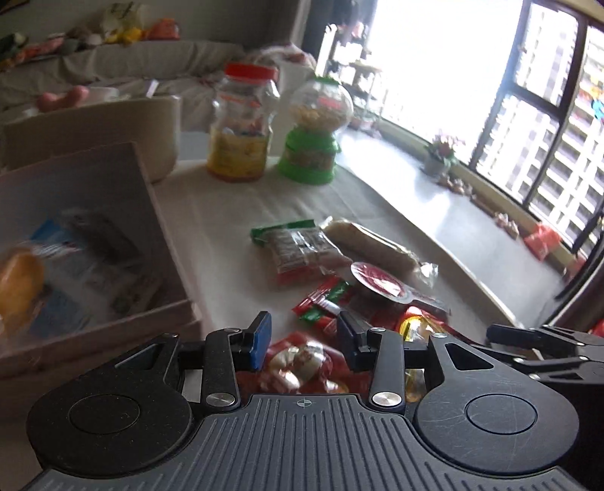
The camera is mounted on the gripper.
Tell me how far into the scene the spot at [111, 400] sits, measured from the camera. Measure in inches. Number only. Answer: 2.0
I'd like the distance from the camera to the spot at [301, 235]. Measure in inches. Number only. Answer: 10.4
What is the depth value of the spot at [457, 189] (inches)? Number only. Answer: 87.3
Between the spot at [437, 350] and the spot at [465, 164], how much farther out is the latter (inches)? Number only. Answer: 90.4
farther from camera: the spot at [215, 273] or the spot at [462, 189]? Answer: spot at [462, 189]
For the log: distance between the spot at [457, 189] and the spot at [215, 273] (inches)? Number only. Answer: 99.6
